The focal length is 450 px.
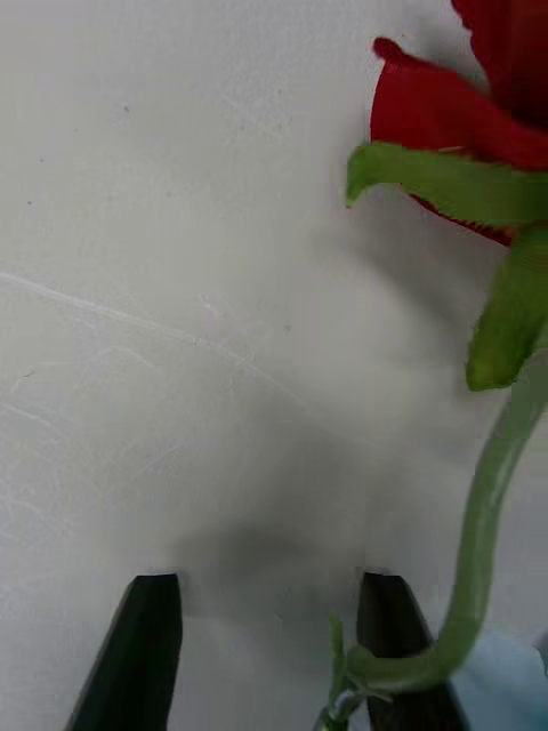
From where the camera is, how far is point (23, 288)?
0.096m

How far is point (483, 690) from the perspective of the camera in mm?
104

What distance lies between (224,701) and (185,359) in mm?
92

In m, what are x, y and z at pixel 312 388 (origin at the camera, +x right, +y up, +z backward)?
(0.009, -0.005, -0.099)

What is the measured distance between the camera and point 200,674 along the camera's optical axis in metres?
0.115

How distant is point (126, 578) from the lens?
4.31 inches

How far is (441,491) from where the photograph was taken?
0.337 feet

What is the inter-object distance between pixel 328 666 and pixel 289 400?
0.071 m

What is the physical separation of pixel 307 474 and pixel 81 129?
0.287 feet

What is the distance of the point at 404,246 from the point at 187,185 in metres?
0.046

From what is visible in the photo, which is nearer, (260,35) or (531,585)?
(260,35)

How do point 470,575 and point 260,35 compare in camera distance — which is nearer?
point 260,35

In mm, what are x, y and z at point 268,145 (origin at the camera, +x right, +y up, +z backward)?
(-1, 44, -89)

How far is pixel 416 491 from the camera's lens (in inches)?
4.05

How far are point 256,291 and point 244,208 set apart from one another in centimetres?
1.7

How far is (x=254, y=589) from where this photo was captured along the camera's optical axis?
10.9 centimetres

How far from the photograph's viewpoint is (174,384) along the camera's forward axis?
100mm

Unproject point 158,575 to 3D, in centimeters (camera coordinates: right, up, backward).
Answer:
(-2.7, -5.1, -10.7)

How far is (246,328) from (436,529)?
65mm

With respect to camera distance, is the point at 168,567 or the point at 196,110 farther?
the point at 168,567

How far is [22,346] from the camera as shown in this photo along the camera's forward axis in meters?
0.099
